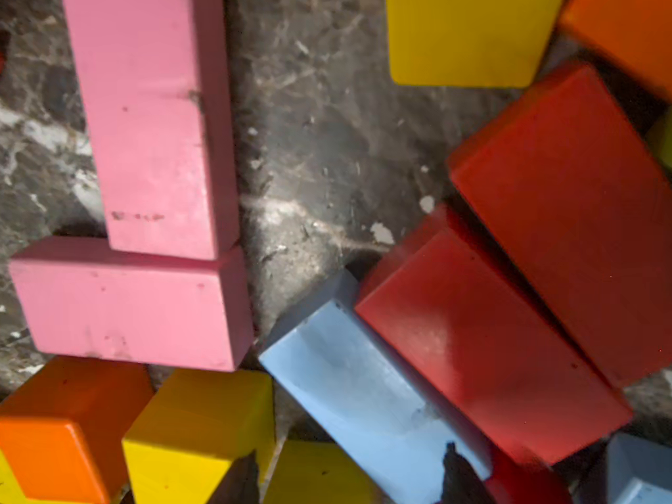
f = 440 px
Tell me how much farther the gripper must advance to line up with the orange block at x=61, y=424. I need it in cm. 1.9 centimeters along the approach axis.
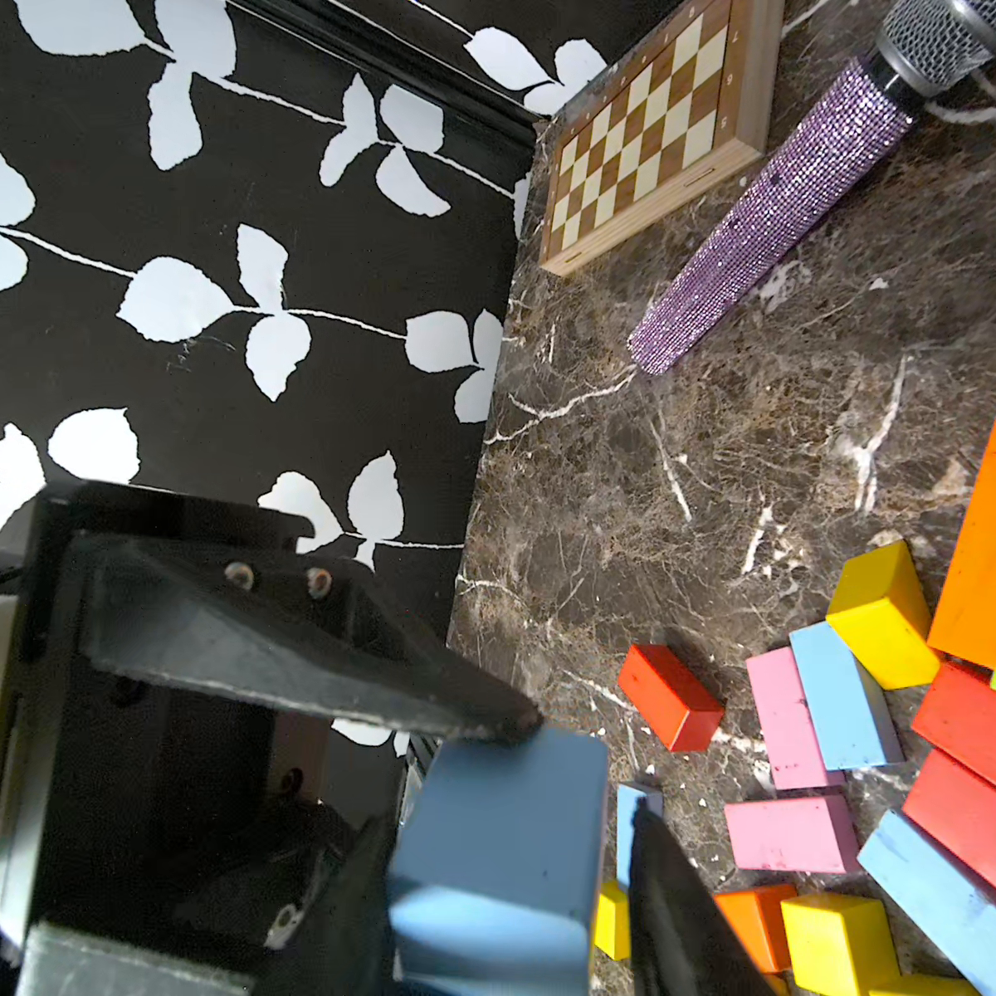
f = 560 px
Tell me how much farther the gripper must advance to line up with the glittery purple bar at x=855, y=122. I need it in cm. 24.7 centimeters along the approach axis.
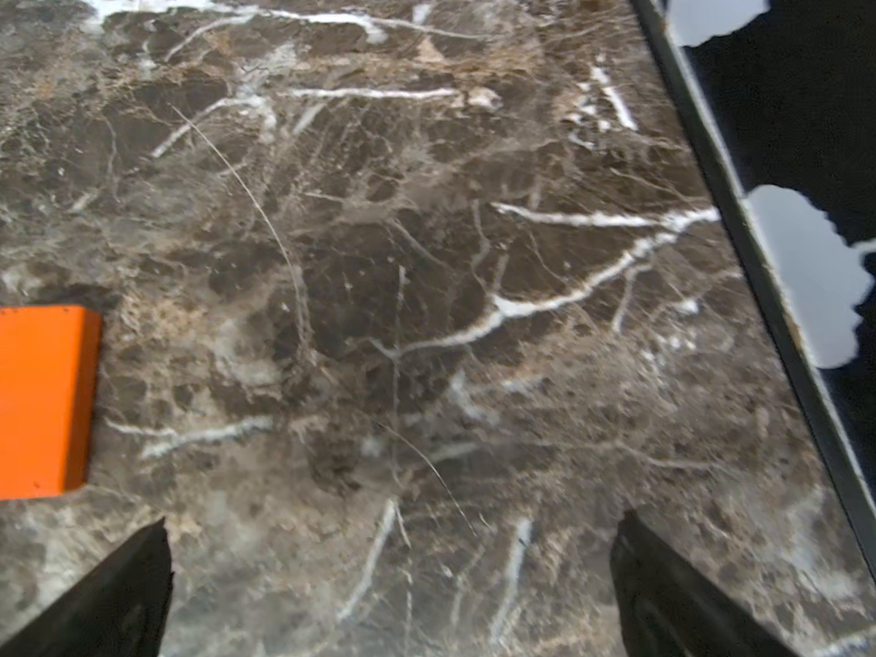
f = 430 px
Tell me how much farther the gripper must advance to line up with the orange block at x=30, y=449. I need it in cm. 4.3 centimeters along the approach axis.
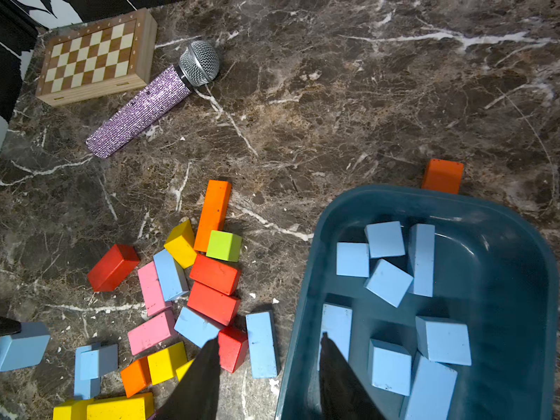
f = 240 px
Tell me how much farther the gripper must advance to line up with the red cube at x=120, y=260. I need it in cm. 19.1 centimeters along the approach axis.
